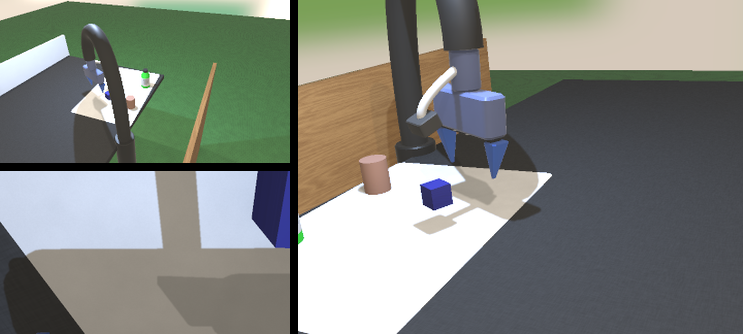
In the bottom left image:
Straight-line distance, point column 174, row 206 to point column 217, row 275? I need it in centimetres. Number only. 4.7
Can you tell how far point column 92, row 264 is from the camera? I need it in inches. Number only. 6.6
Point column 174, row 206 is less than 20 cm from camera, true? Yep
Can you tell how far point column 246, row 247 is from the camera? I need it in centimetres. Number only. 15.6
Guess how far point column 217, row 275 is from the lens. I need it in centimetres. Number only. 16.5
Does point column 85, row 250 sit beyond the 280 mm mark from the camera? Nope
